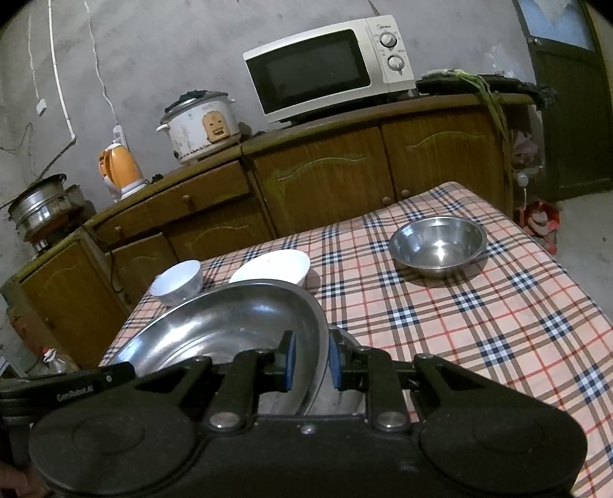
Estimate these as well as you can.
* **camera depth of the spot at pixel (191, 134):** 0.87m
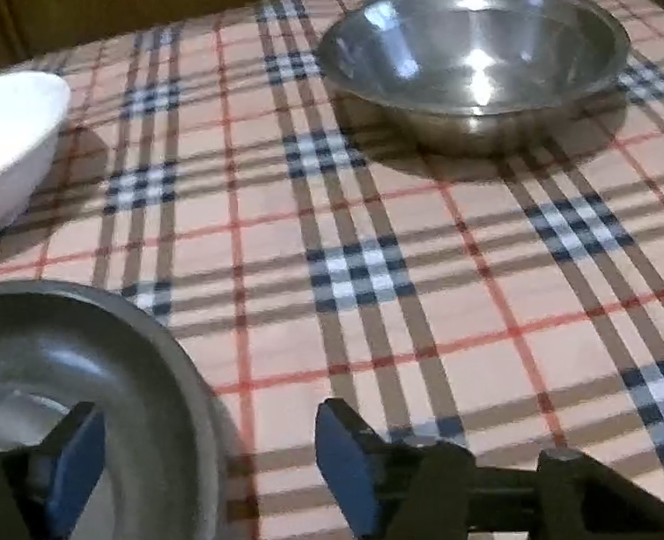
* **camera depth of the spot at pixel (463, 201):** 0.30m
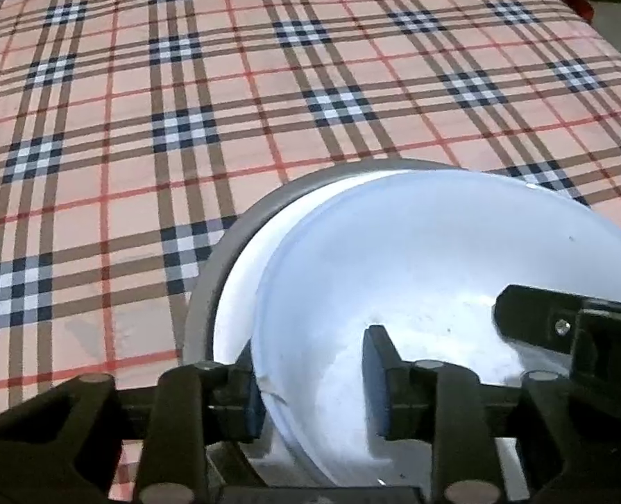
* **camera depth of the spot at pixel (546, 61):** 0.37m
